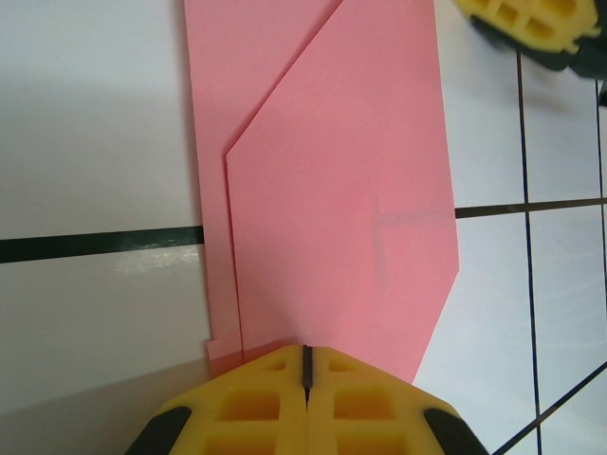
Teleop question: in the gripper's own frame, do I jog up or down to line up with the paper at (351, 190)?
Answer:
Up
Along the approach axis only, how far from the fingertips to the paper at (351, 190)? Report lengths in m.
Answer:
0.033 meters
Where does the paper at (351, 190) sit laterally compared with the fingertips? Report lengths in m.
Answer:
Right 0.013 meters
